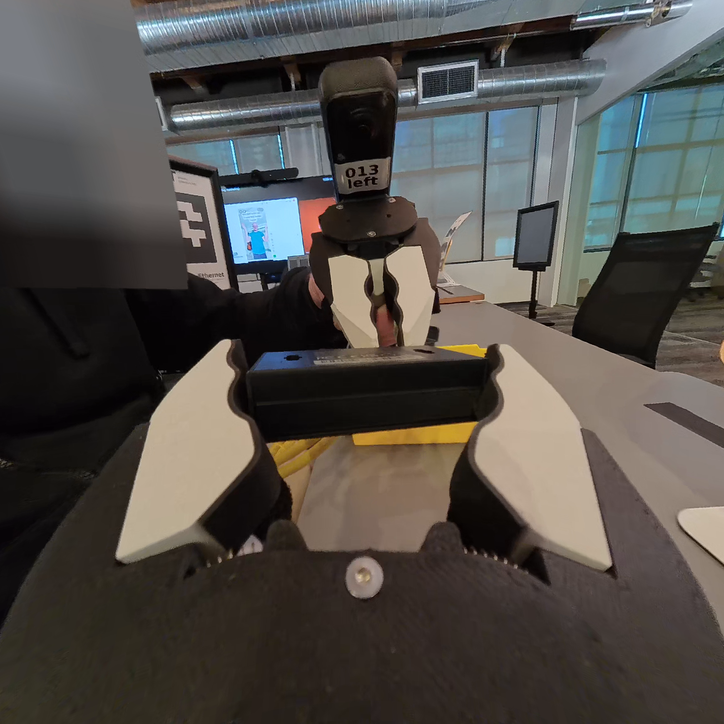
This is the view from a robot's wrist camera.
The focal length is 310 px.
Question: How far does the surface at (169, 30) lie from the point of view of this shot? [centimetres] Answer in JSON.
Answer: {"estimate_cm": 250}

Question: Find the depth of the black switch located at (367, 395). [centimetres] Answer in JSON.
Answer: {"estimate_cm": 10}

Question: Depth-wise, which is further back, the surface at (368, 500) or the surface at (176, 405)? Answer in JSON.
Answer: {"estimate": "surface at (368, 500)"}

Question: How far is the surface at (176, 405) located from the black switch located at (367, 395)? [centimetres] Answer in JSON.
Answer: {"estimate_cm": 6}

Question: Identify whichever of the surface at (675, 358) and the surface at (294, 78) lies farther from the camera. Answer in JSON.
Answer: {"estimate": "surface at (294, 78)"}

Question: Compute the depth of the surface at (523, 98) in camera coordinates. [centimetres] Answer in JSON.
Answer: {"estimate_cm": 384}

Question: Estimate the camera's range to the surface at (229, 105). [centimetres] Answer in JSON.
Answer: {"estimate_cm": 384}

Question: Next, the distance between the surface at (675, 358) and the surface at (368, 500). [centimetres] Answer in JSON.
Answer: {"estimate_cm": 331}

